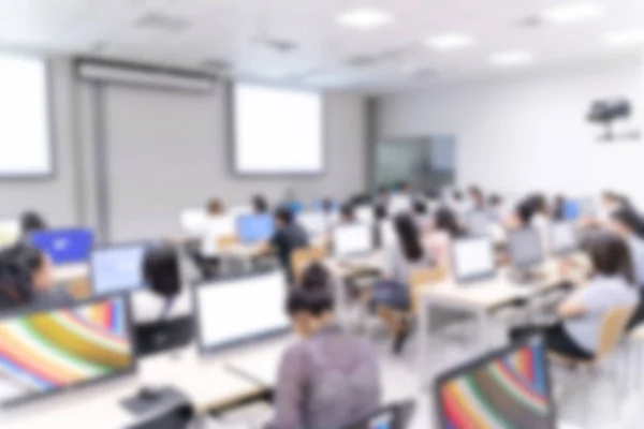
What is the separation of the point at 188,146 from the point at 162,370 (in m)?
7.16

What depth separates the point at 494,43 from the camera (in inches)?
284

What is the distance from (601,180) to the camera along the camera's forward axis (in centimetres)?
886

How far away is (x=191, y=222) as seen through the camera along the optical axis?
7.89 metres

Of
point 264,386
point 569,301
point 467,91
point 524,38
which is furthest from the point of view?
point 467,91

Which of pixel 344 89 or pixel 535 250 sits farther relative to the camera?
pixel 344 89

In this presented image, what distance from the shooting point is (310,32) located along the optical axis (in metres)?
6.50

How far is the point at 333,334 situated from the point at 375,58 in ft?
22.4

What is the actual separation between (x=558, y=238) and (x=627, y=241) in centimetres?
231

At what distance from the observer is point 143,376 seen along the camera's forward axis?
235 cm

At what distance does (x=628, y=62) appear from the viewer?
852cm

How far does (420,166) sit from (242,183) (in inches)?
159

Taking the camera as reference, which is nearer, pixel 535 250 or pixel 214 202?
pixel 535 250

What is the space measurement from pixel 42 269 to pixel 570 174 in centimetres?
868

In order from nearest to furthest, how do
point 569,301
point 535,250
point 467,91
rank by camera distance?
point 569,301 → point 535,250 → point 467,91

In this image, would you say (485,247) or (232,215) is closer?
(485,247)

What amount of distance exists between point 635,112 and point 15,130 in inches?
361

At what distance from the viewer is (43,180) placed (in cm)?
768

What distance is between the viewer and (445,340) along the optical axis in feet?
16.2

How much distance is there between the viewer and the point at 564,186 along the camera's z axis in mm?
9320

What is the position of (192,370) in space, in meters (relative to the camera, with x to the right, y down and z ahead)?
(-0.58, 0.71, 2.43)

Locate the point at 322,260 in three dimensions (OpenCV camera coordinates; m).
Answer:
(0.01, 0.46, 5.45)

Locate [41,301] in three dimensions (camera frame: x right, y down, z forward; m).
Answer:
(-1.36, 0.42, 2.61)
